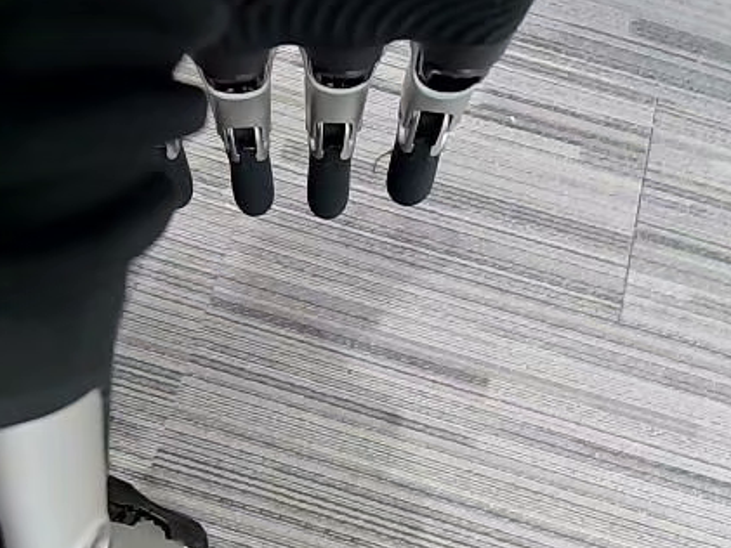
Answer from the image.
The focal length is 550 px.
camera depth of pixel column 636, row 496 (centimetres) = 58
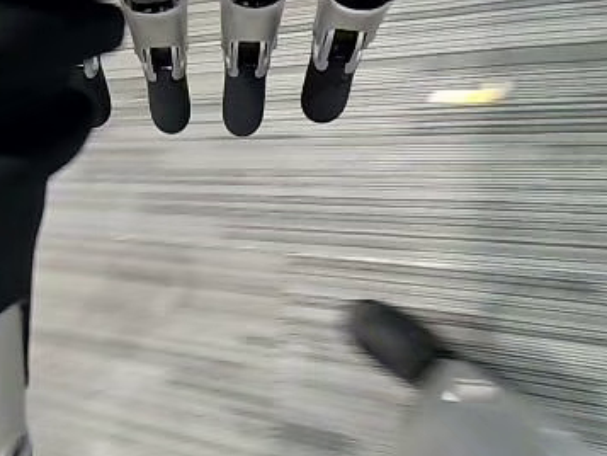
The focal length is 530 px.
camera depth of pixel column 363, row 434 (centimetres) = 60
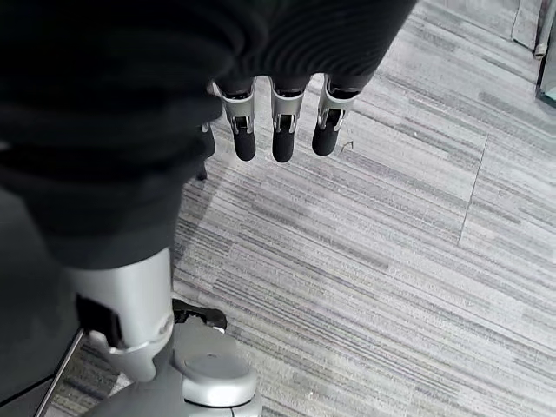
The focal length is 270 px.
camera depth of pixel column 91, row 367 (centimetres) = 50
